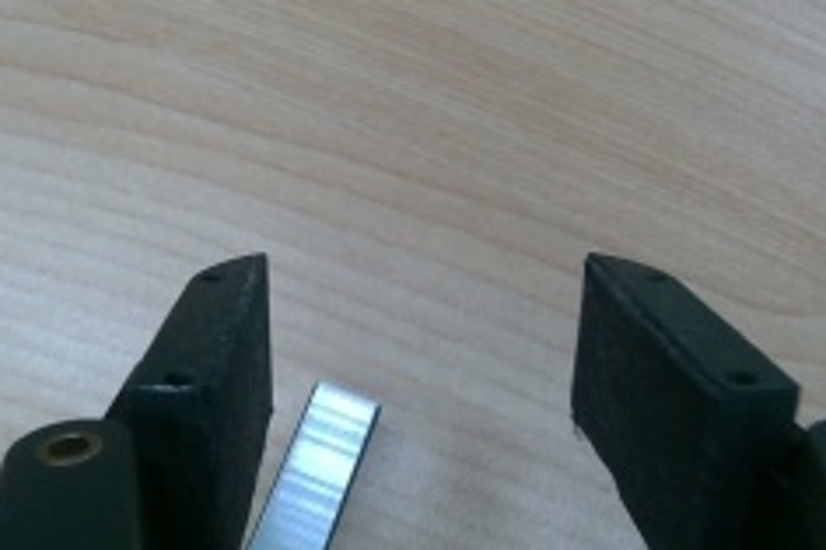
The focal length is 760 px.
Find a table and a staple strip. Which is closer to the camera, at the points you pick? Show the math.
Table: at (677, 57), depth ≈ 18.4 cm
Staple strip: at (313, 485), depth ≈ 13.0 cm
Compare the depths: 13.0 < 18.4
Answer: staple strip
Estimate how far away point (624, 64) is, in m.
0.182
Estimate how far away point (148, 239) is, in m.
0.158
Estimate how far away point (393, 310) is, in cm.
15.4
